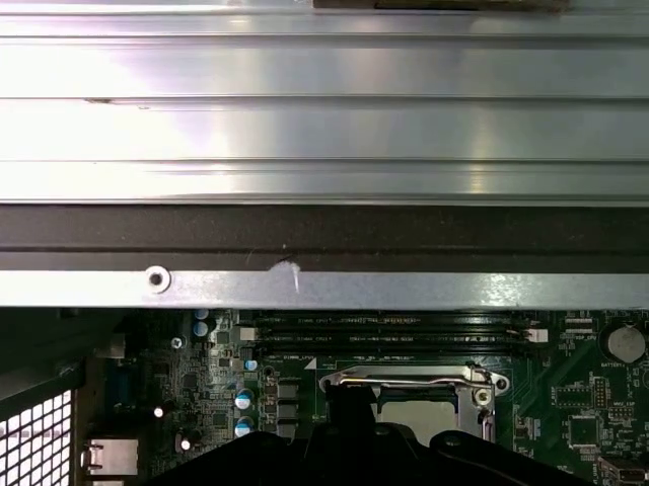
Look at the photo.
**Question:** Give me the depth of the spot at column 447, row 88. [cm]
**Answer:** 24.4 centimetres.

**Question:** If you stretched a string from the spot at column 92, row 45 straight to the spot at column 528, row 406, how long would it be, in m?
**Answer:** 0.336 metres.

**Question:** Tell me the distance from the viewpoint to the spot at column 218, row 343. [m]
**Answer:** 0.217 metres.

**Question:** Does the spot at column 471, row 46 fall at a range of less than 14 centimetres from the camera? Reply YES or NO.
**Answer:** NO.

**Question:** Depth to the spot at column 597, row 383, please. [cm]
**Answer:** 21.7 centimetres.

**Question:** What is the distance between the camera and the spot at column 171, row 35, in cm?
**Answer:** 24.6 centimetres.

